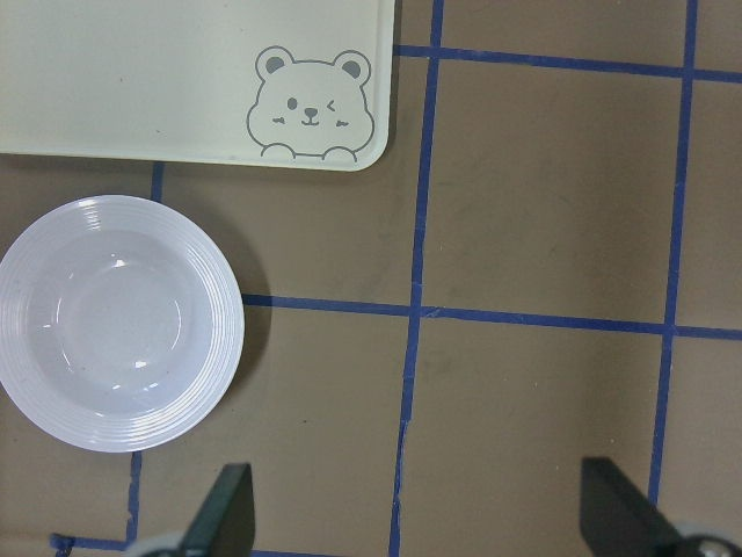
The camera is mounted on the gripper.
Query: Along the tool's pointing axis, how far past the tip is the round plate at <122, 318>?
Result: 33.5 cm
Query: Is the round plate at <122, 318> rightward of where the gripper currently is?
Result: Nope
